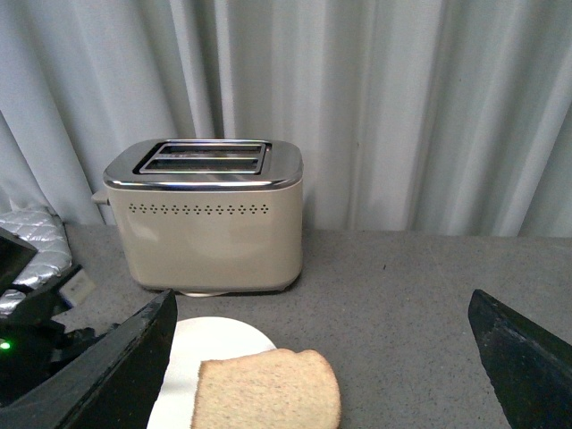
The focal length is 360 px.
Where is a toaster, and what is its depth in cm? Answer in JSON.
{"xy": [210, 219], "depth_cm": 43.8}
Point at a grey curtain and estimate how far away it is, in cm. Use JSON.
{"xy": [402, 107], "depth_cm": 55.5}
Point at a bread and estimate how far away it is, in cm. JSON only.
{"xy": [268, 389], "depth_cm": 35.7}
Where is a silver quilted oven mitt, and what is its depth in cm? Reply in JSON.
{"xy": [52, 250], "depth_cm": 53.9}
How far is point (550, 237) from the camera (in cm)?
64.1
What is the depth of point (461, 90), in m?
0.563
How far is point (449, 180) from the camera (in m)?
0.638
